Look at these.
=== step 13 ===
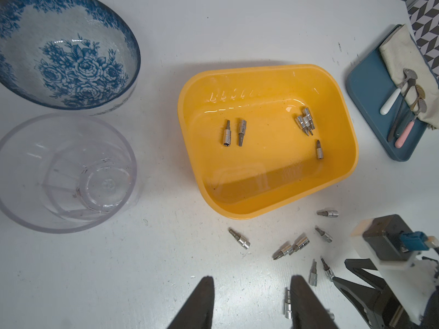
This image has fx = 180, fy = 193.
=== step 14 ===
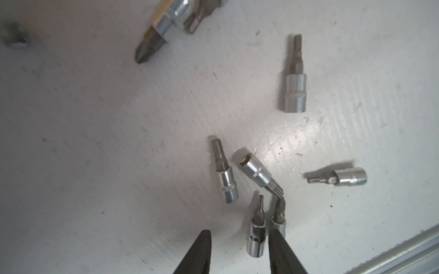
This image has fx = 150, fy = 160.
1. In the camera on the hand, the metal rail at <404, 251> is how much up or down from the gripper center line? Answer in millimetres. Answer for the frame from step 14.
That's 42 millimetres down, gripper frame.
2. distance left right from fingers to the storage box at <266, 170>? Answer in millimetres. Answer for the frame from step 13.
Something like 49 millimetres right.
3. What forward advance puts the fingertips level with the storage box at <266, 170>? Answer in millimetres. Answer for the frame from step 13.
That'd be 205 millimetres.
